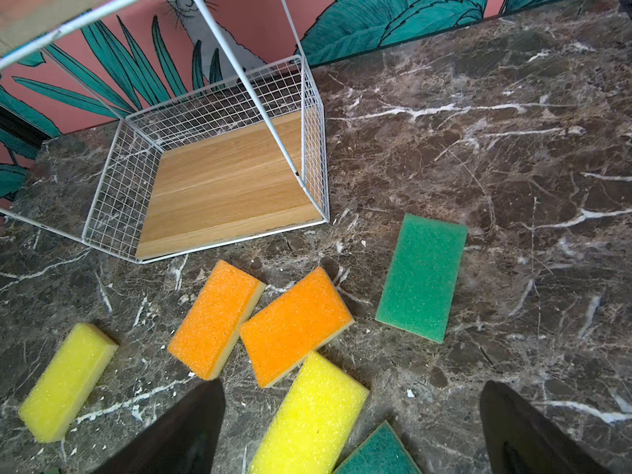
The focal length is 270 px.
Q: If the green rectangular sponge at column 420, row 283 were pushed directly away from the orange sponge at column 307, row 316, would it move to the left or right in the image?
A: right
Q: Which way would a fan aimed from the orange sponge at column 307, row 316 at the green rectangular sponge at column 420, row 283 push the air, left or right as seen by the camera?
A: right
